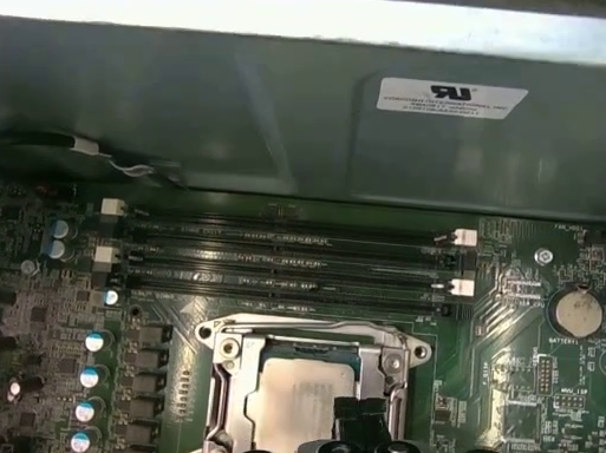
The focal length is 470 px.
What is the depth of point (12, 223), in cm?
21.0
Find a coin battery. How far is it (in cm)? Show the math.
Pixel: (575, 310)
Edge pixels: (556, 292), (596, 332)
Size in the image = sqrt((596 - 556)^2 + (332 - 292)^2) = 57 px
Physical size ≈ 2.3 cm
Distance = focal length * physical size / size in the image = 470 * 2.3 / 57 = 19.0 cm
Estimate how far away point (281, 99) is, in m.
0.110
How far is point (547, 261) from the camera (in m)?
0.205
